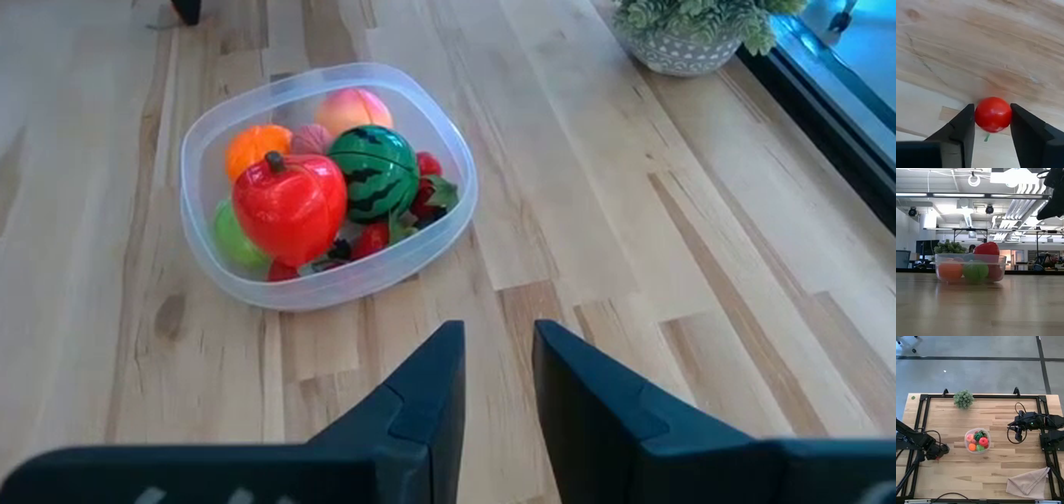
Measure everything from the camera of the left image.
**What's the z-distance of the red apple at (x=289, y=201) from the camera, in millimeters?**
Around 251 mm.

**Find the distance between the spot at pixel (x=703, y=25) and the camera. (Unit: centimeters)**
Estimated at 35.0 cm.

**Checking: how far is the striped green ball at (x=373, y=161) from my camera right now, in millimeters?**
Roughly 285 mm.

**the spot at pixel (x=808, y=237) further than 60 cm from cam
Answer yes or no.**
No.

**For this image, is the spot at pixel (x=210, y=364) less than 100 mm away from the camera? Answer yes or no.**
No.

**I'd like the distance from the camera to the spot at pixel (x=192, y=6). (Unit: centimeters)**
Somewhere near 44.0 cm.

